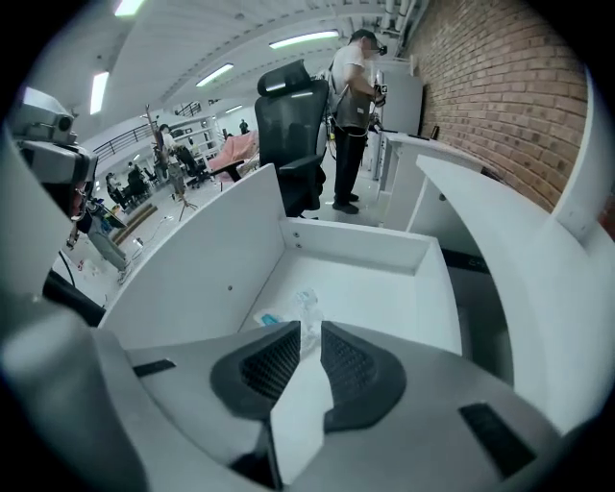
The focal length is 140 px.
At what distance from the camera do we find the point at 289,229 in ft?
0.949

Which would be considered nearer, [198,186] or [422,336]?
[422,336]

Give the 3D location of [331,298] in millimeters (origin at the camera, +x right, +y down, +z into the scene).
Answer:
(34, 82, 240)

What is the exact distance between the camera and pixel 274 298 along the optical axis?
0.247 meters

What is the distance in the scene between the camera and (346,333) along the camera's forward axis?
0.086 m

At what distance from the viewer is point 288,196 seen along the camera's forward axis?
68.7 cm

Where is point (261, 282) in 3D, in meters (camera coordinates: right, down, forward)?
(-0.092, 0.061, 0.260)

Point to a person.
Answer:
(351, 114)

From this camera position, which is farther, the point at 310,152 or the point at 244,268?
the point at 310,152

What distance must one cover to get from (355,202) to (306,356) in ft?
5.222

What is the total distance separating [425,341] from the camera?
155 millimetres

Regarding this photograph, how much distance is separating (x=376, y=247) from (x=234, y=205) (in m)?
0.236

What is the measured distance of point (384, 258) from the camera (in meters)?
0.254

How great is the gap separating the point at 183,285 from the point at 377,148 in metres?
2.402

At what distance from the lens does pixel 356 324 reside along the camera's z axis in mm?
204

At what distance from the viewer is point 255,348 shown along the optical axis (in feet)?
0.209

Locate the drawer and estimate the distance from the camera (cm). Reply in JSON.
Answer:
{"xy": [212, 249], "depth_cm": 15.4}

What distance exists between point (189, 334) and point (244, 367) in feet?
0.466
